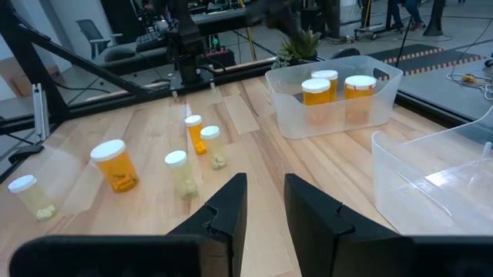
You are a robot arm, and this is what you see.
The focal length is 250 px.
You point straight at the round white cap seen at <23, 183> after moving 281mm to the left and 100mm down.
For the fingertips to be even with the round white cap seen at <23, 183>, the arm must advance 165mm.
